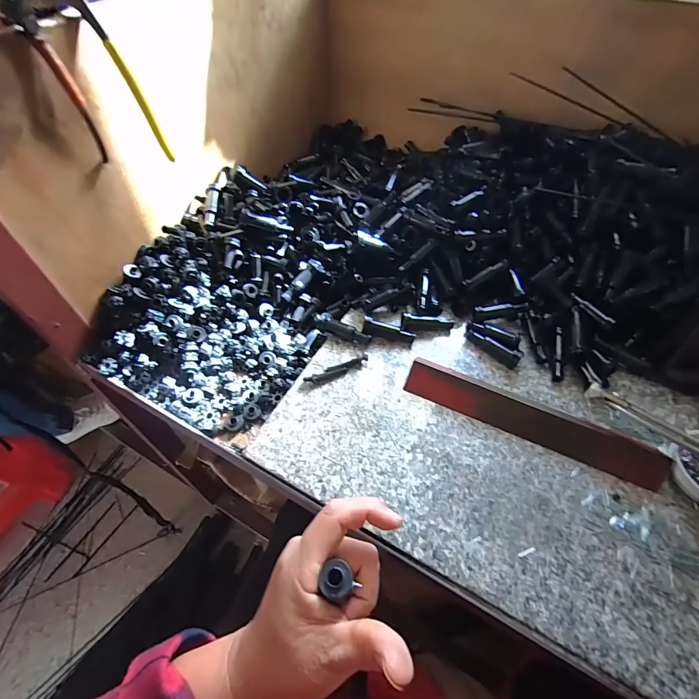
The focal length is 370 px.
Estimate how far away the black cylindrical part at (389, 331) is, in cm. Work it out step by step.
Edge pixels: (362, 323), (414, 340)
Physical span ≈ 6.6 cm
Span in the image = √((414 − 362)² + (340 − 323)²) = 55 px
Depth = focal length × physical span / span in the image = 370 × 6.6 / 55 = 44.4 cm
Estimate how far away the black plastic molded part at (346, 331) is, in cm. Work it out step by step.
Edge pixels: (315, 320), (370, 342)
Physical span ≈ 7.1 cm
Span in the image = √((370 − 315)² + (342 − 320)²) = 59 px
Depth = focal length × physical span / span in the image = 370 × 7.1 / 59 = 44.5 cm
